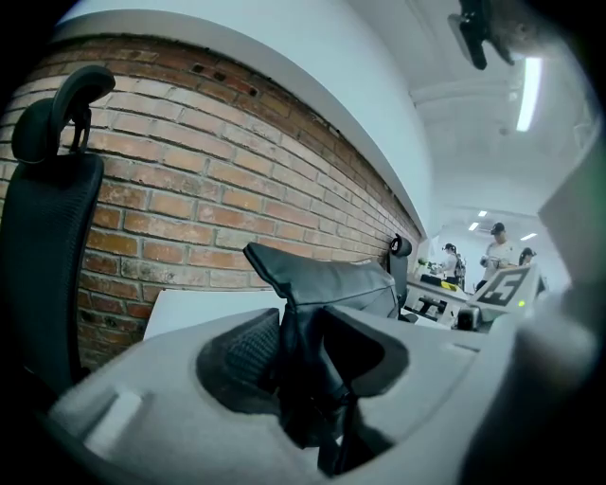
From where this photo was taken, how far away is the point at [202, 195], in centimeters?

Roughly 31.0 centimeters.

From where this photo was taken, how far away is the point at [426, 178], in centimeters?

Roughly 109.9 centimeters.

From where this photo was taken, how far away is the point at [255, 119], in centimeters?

Roughly 34.3 centimeters.

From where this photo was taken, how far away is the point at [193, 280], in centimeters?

Roughly 32.4 centimeters.

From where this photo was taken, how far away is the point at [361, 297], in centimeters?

Roughly 14.2 centimeters.

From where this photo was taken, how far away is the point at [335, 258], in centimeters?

Roughly 67.6 centimeters.

